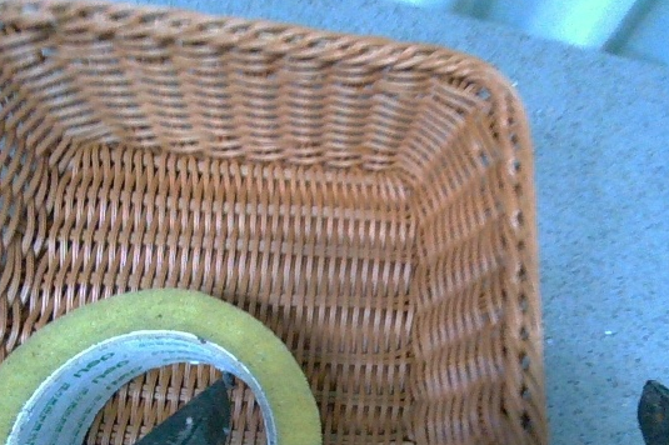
[request] To move the tape seen at (45, 395) toward the middle of the image, do I slide it right or left?
[reply] right
[request] Scanning the gripper left-to-right across the camera view, does it line up with the tape seen at (45, 395) before or after crossing where it is now?
[reply] before
